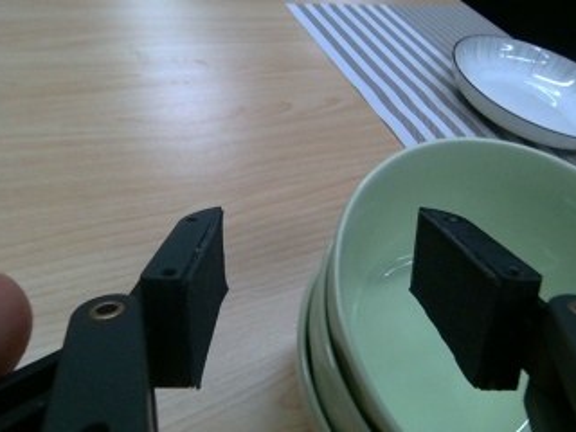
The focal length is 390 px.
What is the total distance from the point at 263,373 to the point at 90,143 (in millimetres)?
195

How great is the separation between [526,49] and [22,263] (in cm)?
52.3

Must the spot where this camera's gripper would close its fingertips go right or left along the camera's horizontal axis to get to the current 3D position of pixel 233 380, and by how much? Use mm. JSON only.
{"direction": "left", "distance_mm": 35}

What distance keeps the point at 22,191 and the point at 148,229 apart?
81mm

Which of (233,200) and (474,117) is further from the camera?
(474,117)

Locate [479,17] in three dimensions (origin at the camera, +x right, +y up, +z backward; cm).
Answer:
(27.3, 28.4, -55.4)

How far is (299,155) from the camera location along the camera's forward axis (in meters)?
0.299

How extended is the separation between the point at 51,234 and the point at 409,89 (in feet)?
1.108

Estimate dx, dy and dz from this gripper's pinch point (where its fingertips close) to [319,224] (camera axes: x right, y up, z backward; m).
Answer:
(0.012, 0.002, -0.146)

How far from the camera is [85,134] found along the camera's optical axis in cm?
27.5

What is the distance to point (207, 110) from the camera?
0.315m

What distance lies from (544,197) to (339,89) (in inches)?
10.51

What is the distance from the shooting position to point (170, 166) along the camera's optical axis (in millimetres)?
269

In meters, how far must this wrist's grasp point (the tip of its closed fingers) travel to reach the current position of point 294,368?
0.108

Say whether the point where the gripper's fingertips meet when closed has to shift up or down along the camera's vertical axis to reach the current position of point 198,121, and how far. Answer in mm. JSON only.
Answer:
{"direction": "up", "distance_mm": 81}

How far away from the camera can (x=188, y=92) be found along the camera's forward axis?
326 millimetres

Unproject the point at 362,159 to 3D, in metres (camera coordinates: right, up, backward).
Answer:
(0.059, 0.045, -0.309)

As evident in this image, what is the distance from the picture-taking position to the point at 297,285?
8.91 inches

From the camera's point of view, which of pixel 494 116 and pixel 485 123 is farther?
pixel 485 123

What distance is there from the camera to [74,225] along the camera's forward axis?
0.226 metres

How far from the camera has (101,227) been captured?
0.228 m

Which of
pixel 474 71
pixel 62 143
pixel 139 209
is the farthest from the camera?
pixel 474 71

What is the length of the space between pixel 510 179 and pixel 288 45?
1.074ft

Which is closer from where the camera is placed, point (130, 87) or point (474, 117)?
point (130, 87)

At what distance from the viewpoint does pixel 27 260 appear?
0.679 ft

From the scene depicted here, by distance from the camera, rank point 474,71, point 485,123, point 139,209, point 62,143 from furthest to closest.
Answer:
point 474,71, point 485,123, point 62,143, point 139,209

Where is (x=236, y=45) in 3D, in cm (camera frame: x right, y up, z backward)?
(-5.1, 16.9, -38.8)
